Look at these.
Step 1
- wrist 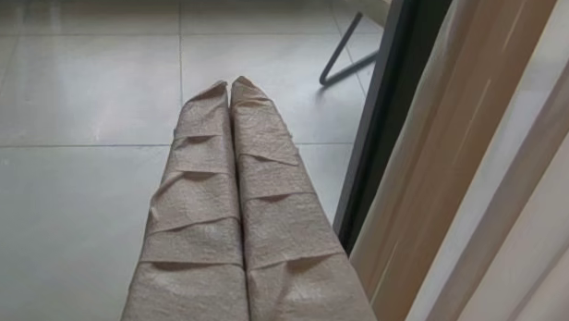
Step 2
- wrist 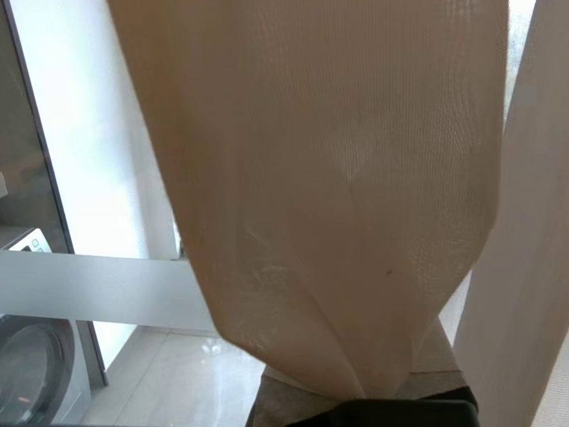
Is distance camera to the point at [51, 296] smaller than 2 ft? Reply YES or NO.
YES.

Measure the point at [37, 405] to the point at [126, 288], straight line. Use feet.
4.3 ft.

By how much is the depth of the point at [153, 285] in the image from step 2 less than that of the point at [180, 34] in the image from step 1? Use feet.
5.5 ft.

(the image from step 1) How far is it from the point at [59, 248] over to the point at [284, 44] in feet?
3.6 ft.

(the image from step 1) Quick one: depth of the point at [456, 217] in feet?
2.3 ft.

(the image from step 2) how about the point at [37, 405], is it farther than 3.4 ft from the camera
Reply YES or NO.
YES.

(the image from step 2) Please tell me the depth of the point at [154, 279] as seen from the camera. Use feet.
1.3 ft.

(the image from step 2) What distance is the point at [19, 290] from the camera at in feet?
1.3 ft.

